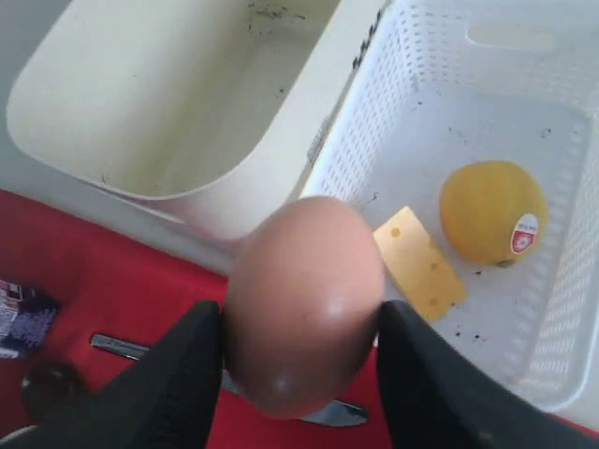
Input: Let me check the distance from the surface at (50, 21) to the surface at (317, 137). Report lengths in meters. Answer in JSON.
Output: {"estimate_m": 0.436}
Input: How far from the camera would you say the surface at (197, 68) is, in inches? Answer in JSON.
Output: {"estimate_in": 16.0}
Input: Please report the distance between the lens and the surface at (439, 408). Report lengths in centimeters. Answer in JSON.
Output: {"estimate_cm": 7.8}
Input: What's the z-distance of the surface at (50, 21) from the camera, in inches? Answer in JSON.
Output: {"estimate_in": 21.0}
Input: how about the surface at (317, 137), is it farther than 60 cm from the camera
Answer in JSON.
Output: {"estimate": false}
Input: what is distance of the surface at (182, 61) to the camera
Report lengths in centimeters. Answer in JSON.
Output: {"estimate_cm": 38.9}
